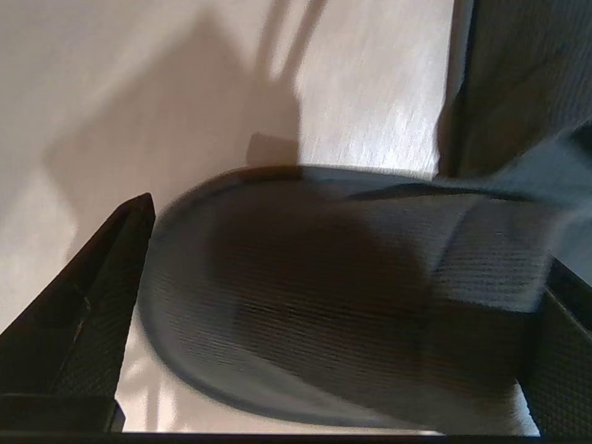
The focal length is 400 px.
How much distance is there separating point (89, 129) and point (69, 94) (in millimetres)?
17

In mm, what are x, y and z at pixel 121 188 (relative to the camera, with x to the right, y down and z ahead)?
(-76, -15, 169)

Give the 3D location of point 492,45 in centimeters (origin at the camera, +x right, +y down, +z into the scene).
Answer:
(7.2, -6.5, 14.8)

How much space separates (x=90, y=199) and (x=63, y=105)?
4.2cm

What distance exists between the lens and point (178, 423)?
7.22 inches

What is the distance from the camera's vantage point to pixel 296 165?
16.6 centimetres

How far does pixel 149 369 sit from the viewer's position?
0.592 feet

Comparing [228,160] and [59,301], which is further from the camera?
[228,160]

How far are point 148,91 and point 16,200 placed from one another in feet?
0.258

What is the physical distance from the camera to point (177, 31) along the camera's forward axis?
0.159 m

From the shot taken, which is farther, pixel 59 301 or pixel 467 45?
pixel 467 45

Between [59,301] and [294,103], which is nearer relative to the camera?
[59,301]

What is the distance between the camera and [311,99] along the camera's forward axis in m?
0.161

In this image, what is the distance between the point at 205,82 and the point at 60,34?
65 millimetres

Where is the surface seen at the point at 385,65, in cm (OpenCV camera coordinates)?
(3.5, -6.2, 15.8)

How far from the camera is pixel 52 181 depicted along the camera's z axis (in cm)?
17.1

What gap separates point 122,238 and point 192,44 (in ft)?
0.323

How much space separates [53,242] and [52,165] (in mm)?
34

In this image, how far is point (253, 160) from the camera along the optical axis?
166 millimetres

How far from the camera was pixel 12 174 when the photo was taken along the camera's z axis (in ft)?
0.560

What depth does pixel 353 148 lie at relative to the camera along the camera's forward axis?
164 mm
